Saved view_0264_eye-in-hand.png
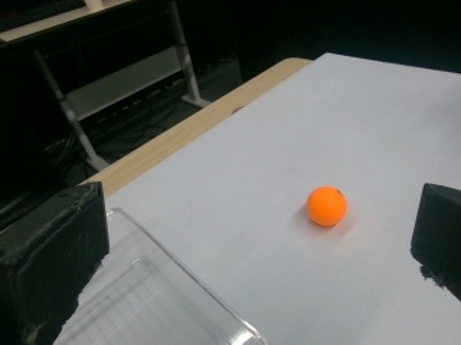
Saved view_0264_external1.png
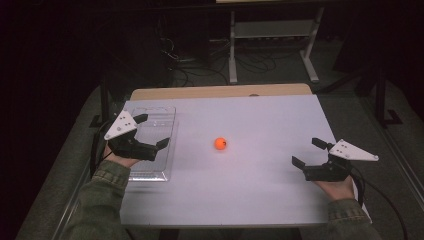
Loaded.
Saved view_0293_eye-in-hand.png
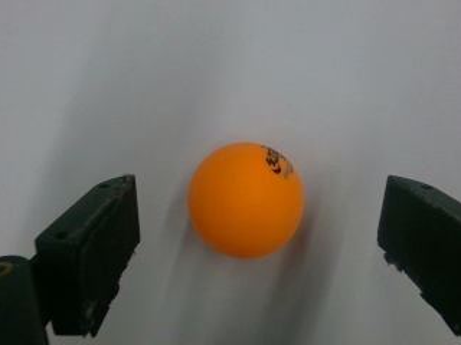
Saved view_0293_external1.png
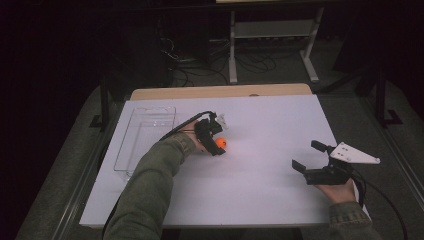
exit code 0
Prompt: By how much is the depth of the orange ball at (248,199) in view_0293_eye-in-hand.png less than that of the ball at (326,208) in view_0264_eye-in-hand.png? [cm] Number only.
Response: 21.1

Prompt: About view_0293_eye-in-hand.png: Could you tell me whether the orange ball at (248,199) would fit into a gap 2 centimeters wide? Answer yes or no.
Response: no

